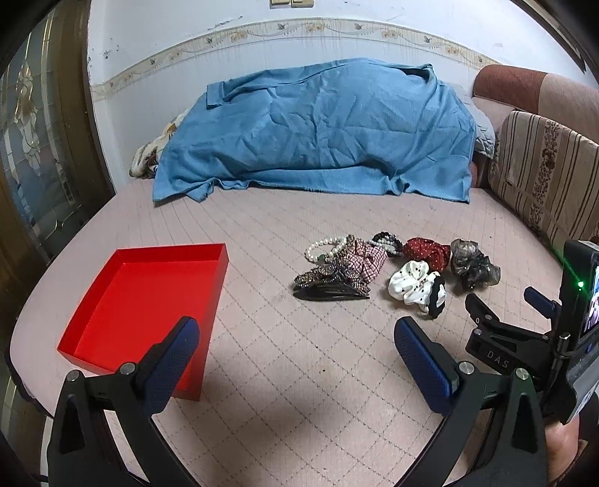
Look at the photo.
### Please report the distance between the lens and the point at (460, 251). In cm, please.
around 28.6 cm

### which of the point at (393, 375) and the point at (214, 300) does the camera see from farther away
the point at (214, 300)

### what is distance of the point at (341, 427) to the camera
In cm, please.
around 16.8 cm

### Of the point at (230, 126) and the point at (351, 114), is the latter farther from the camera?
no

